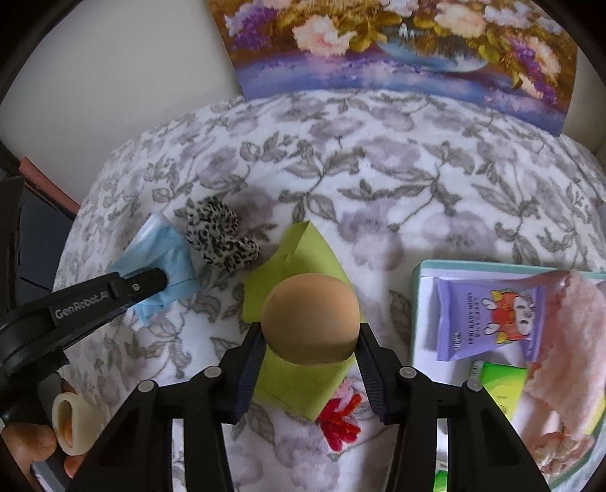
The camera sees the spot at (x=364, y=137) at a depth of 23.4 cm.
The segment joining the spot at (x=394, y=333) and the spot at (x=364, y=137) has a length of 21.2 cm.
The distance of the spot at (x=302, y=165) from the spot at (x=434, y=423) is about 22.8 cm.
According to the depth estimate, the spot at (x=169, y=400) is 6.2 cm from the camera.
